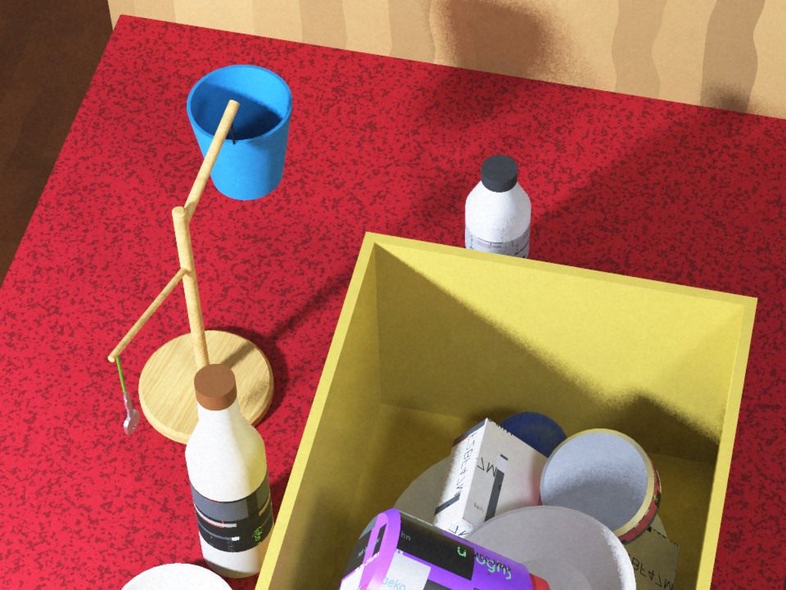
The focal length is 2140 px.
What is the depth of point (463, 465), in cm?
158.1
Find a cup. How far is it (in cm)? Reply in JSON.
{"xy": [252, 119], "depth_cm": 177.1}
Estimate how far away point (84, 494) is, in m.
1.756
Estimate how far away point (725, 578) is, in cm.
169.7
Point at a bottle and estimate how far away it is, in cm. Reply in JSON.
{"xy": [228, 478], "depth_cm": 159.3}
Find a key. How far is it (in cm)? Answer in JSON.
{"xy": [131, 415], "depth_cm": 166.8}
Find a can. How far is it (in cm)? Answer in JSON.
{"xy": [604, 481], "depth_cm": 155.1}
